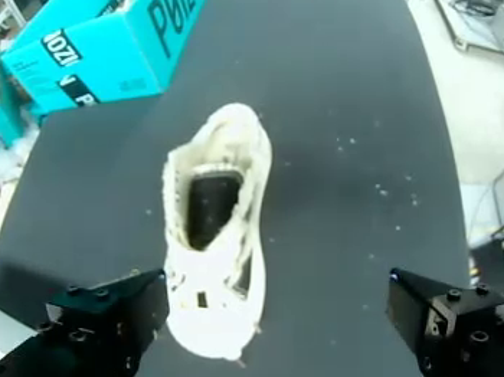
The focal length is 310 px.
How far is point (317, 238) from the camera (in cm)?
31.2
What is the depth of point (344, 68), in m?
0.436
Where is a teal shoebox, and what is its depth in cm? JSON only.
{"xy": [84, 53], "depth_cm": 35.1}
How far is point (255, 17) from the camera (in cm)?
52.4
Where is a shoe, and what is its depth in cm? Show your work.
Location: (215, 176)
Edges: (166, 228), (260, 233)
Size in pixels = √((260 - 166)² + (233 - 228)²) = 94 px
Real size ≈ 8.1 cm
Distance from the camera = focal length × real size / size in pixels = 310 × 8.1 / 94 = 26.7 cm
